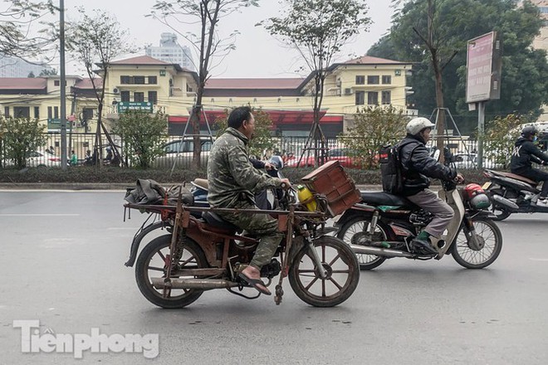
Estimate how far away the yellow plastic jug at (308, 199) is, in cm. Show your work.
Endpoints: (300, 184), (312, 211)
Real size ≈ 25.8 cm
Apparent size = √((312 − 300)² + (211 − 184)²) = 30 px
Focal length ≈ 580 px
Depth = focal length × real size / apparent size = 580 × 25.8 / 30 = 498.8 cm
